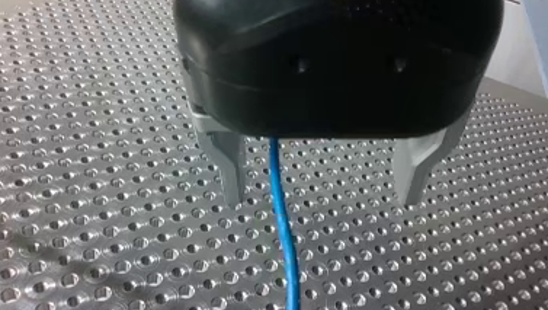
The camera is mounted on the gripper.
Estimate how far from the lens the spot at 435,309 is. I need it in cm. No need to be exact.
29 cm.

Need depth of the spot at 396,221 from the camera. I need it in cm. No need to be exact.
35 cm.

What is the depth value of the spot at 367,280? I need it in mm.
297 mm.

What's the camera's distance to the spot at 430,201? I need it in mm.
386 mm.

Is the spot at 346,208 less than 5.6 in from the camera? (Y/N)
N.

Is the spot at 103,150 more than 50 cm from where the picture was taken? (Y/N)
N.

